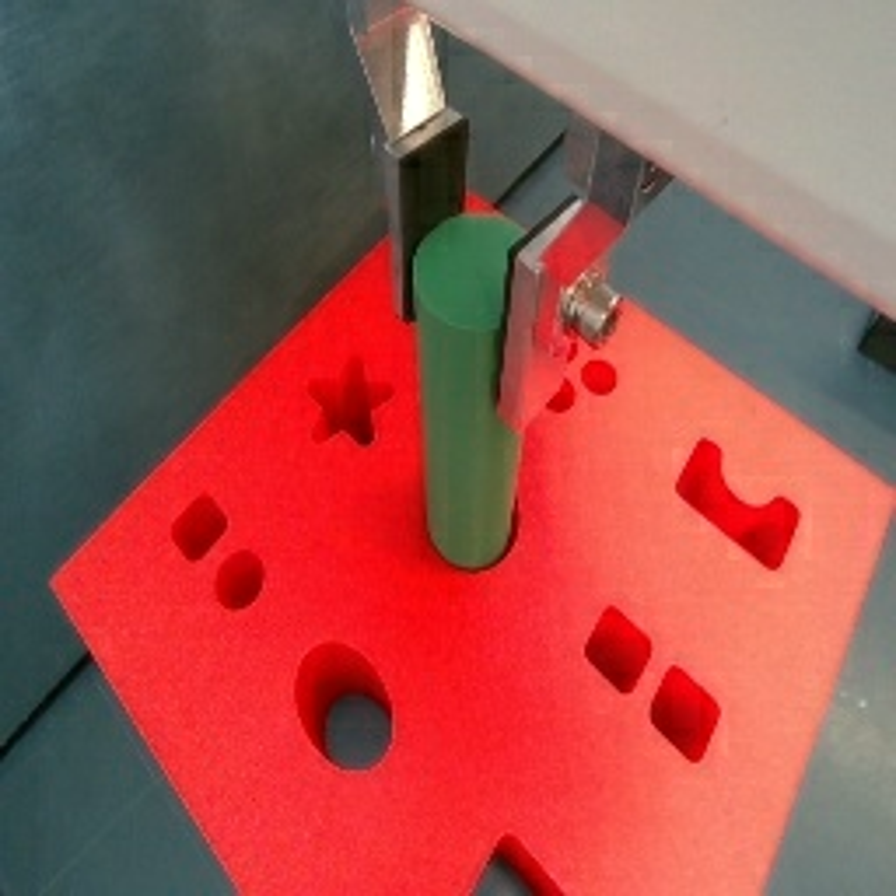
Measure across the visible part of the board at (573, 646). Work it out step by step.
Actual span ≈ 25.0 cm
Endpoints: (135, 495), (816, 731)
Span in the image = √((816 - 135)² + (731 - 495)²) = 721 px
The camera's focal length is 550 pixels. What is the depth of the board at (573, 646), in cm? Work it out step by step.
Depth = focal length × actual span / span in the image = 550 × 25.0 / 721 = 19.1 cm
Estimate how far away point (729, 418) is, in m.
0.23
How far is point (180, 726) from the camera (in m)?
0.18
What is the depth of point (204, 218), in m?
0.25
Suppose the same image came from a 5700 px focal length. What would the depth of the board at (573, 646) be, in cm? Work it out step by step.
Depth = focal length × actual span / span in the image = 5700 × 25.0 / 721 = 197.6 cm
